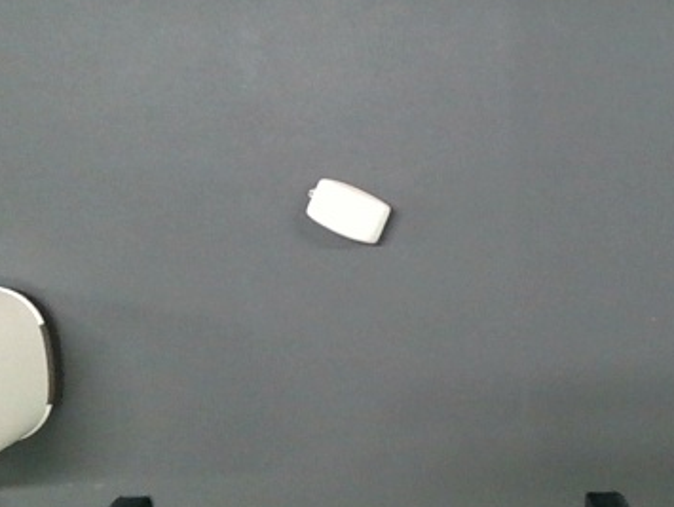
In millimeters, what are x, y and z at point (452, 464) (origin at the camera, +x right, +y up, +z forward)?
(101, -183, 629)

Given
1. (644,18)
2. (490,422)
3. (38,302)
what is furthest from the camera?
(38,302)

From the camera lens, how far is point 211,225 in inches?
25.05

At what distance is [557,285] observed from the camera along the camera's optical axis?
60.1cm

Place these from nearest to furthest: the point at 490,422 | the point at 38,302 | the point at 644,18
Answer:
the point at 644,18
the point at 490,422
the point at 38,302

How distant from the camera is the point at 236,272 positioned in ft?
2.09

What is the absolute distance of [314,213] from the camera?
1.990 ft

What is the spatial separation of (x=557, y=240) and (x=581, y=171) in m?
0.06

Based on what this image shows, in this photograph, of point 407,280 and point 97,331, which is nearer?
point 407,280

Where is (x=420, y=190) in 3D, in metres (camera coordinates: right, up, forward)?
(0.070, 0.052, 0.609)

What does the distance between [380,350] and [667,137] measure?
0.972 ft

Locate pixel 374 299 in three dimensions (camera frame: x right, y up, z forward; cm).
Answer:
(3.3, -3.9, 62.4)

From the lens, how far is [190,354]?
2.134 feet

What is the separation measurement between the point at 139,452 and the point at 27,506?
116 mm

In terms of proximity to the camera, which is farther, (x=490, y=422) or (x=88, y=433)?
(x=88, y=433)

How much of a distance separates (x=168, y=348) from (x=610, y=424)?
0.39 m

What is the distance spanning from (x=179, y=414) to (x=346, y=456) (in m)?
0.15

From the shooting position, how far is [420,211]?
0.61 m

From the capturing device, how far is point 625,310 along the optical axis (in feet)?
1.95

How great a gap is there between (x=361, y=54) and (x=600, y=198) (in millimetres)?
229

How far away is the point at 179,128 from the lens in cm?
63.1

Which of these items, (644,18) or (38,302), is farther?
(38,302)

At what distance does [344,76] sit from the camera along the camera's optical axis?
0.61m
